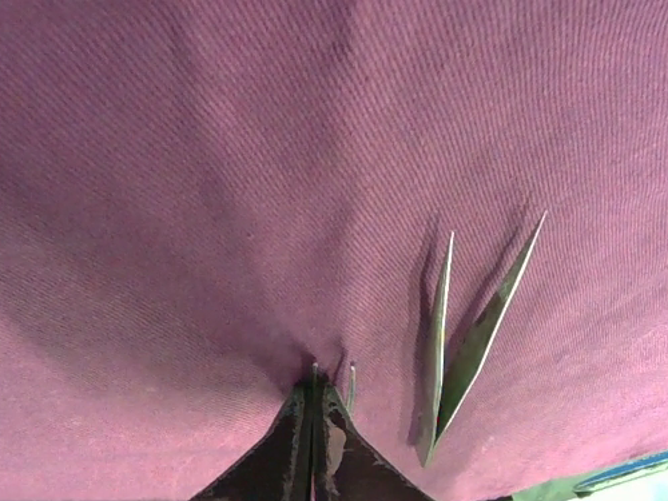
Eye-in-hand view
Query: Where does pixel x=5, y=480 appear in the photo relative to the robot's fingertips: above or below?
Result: below
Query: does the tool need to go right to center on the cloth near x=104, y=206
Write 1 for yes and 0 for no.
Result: 0
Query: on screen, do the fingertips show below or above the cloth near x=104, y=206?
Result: below
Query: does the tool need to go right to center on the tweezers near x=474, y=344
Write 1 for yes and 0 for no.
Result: 1
